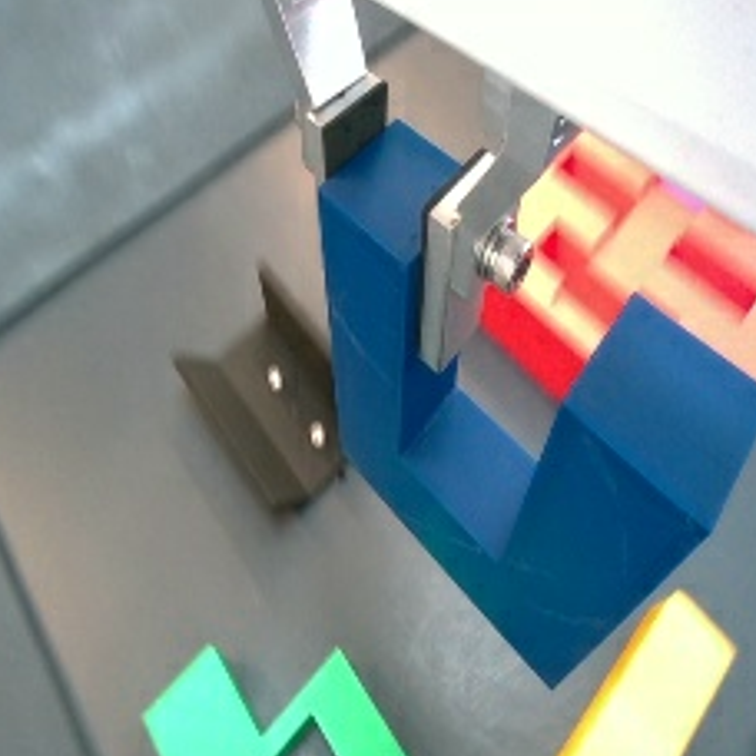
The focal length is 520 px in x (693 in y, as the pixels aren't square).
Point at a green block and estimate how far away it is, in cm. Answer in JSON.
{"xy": [203, 731], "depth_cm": 28.1}
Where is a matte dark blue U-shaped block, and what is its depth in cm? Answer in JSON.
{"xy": [638, 465], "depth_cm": 9.3}
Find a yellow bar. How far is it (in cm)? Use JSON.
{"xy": [628, 747], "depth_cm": 26.8}
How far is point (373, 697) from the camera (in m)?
0.314
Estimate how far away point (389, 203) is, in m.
0.124
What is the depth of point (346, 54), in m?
0.124
